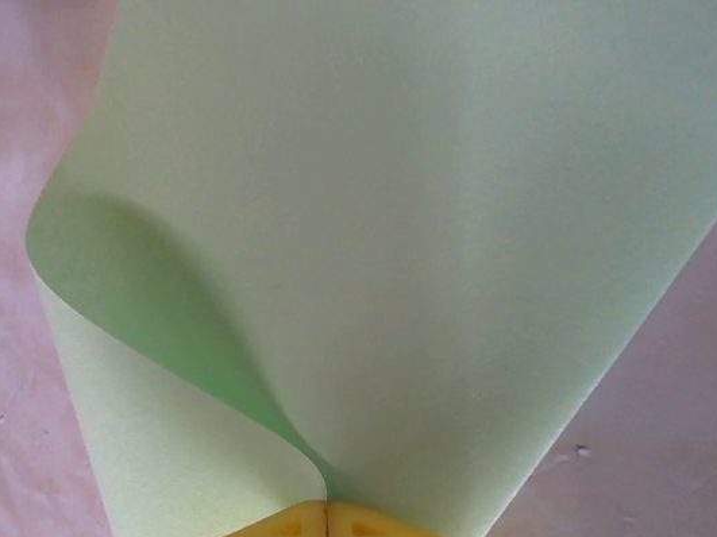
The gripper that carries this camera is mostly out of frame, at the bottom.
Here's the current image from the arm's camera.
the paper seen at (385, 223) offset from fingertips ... 0 inches right / 2 inches up / 0 inches forward
